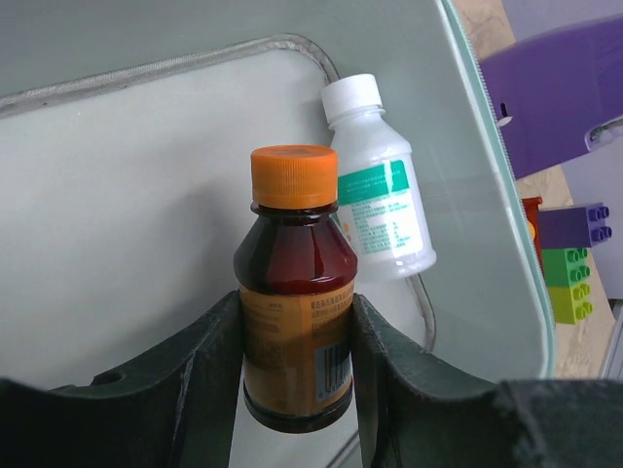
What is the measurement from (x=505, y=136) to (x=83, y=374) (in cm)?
33.1

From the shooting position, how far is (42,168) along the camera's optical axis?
5.24 inches

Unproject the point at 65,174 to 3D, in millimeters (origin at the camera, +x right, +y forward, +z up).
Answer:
(-92, 137, 23)

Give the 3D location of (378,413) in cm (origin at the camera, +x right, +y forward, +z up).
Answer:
(1.3, 8.4, -3.9)

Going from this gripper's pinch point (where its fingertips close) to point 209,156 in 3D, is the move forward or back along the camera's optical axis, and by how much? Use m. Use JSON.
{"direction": "forward", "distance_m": 0.023}

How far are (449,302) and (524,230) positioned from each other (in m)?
0.069

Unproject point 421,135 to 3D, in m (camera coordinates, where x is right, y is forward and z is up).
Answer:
(0.053, 0.194, 0.052)

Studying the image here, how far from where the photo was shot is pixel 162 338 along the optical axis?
0.153m

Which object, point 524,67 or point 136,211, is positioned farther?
point 524,67

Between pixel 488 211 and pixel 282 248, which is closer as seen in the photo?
pixel 282 248

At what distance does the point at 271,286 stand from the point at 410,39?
0.434 feet

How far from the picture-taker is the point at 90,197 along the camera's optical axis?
5.56 inches

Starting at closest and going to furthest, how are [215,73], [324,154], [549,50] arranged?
[324,154]
[215,73]
[549,50]

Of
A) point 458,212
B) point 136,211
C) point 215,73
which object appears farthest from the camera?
point 458,212

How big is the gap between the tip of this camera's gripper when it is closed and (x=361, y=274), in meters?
0.052

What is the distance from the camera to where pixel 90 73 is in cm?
13.7

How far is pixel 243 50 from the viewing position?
7.18 inches

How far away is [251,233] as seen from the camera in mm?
126

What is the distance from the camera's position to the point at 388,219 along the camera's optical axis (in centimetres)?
18.0

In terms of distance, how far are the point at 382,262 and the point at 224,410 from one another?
4.01 inches

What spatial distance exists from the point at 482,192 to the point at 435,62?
6.5 centimetres

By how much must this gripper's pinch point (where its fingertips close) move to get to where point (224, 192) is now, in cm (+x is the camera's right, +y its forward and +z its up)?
(-3.5, 2.6, 4.5)

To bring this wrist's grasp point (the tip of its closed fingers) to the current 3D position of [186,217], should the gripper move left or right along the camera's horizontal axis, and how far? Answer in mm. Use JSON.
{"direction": "left", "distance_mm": 48}

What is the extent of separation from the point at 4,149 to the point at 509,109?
327 mm

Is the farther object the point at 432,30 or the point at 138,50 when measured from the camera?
the point at 432,30

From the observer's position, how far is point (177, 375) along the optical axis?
7.4 centimetres

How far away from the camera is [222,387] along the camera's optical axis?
0.106 metres
